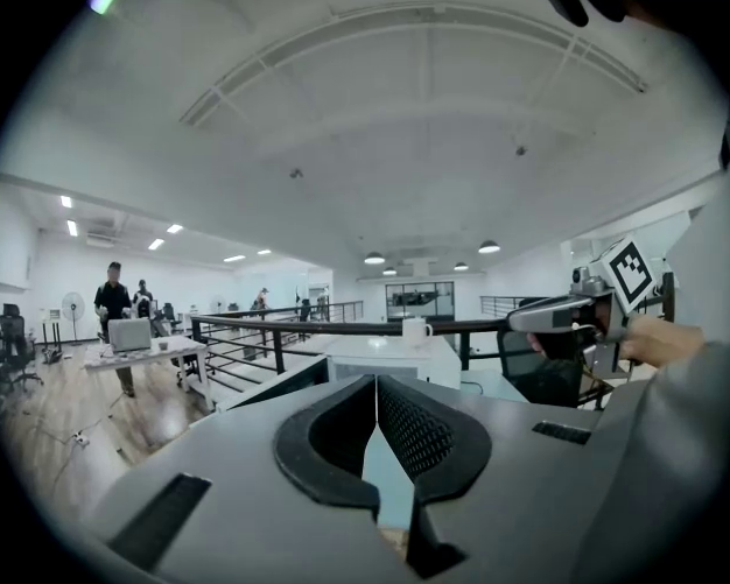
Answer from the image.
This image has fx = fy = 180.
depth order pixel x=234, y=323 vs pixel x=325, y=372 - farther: pixel x=234, y=323
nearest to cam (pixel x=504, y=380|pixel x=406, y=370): pixel x=406, y=370
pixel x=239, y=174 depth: 2117 millimeters
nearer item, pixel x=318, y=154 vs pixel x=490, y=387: pixel x=490, y=387
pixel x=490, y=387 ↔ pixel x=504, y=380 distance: 126 millimeters
